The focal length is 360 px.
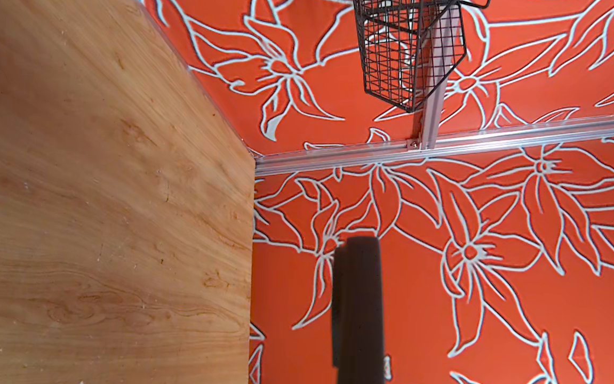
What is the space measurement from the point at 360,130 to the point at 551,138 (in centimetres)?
42.4

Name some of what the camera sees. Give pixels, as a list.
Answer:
- slab [356, 327]

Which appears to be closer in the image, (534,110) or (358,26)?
(358,26)

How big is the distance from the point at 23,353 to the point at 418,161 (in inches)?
28.86

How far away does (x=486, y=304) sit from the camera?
0.671m

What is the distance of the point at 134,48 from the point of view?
46.2cm

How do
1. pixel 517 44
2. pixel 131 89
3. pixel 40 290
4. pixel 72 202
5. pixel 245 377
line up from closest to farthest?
pixel 40 290 → pixel 72 202 → pixel 131 89 → pixel 517 44 → pixel 245 377

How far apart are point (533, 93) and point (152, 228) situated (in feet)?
2.252

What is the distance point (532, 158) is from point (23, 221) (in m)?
0.852

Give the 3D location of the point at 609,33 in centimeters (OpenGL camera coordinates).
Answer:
(47.2, 23.1, -52.9)

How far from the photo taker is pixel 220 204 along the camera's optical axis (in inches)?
25.00

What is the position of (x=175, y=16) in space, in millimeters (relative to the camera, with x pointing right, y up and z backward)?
(-177, 224, -538)

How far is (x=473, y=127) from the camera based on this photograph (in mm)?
761

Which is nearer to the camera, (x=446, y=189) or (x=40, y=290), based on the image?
(x=40, y=290)

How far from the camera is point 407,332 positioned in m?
0.692

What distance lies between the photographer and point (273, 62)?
0.612 m

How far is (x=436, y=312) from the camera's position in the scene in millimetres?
691

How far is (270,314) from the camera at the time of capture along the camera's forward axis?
30.46 inches
